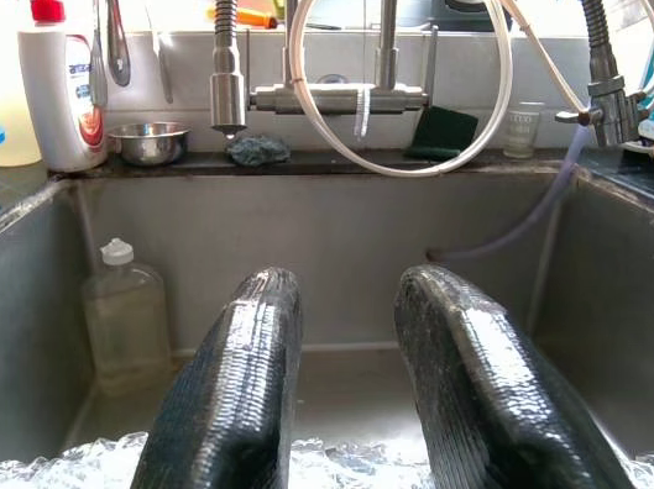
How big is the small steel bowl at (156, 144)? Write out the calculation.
Actual span ≈ 8.1 cm
Edge pixels: (110, 144), (186, 144)
Span in the image = 186 - 110 = 76 px
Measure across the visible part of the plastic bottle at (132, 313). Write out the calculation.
Actual span ≈ 7.6 cm
Edge pixels: (87, 321), (165, 308)
Span in the image = sqrt((165 - 87)^2 + (321 - 308)^2) = 79 px
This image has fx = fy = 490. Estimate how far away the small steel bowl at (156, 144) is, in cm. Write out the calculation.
Distance from the camera = focal length * actual span / span in the image = 490 * 8.1 / 76 = 52.2 cm
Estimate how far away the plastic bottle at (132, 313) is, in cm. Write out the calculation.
Distance from the camera = focal length * actual span / span in the image = 490 * 7.6 / 79 = 47.1 cm
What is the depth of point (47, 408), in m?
0.421
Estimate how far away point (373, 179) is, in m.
0.527
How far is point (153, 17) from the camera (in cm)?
49.9
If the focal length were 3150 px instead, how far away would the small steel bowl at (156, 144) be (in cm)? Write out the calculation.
Distance from the camera = focal length * actual span / span in the image = 3150 * 8.1 / 76 = 335.7 cm
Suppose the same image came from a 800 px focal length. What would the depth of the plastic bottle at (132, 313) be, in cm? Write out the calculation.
Distance from the camera = focal length * actual span / span in the image = 800 * 7.6 / 79 = 77.0 cm
